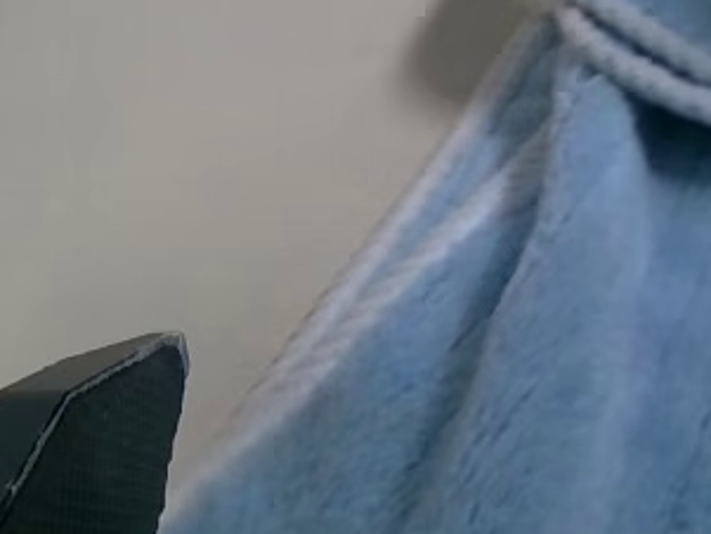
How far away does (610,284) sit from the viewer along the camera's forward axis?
17.6 centimetres

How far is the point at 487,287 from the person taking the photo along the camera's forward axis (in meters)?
0.186

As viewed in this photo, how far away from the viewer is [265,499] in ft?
0.517

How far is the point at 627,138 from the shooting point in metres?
0.207

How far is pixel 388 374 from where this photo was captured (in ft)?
0.572

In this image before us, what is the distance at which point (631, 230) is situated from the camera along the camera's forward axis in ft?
0.622

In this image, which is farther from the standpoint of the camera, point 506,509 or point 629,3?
point 629,3

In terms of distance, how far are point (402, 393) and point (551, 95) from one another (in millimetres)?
95

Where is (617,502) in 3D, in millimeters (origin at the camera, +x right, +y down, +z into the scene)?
(43, 39, 149)

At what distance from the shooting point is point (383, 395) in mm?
171

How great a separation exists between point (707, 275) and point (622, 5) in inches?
2.99

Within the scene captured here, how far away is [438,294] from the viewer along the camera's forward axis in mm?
188

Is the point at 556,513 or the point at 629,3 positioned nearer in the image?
the point at 556,513

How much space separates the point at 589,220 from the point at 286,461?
0.077 m

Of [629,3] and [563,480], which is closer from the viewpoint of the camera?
[563,480]

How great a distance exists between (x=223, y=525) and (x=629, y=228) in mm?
99

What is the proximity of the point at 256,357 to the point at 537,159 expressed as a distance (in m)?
0.079

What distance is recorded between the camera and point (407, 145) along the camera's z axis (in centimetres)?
23.6

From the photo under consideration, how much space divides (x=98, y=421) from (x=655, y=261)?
140mm

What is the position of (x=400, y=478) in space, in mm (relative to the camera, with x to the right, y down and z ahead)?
(8, 36, 157)

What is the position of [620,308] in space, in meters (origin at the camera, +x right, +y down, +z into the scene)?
(0.050, 0.008, 0.174)
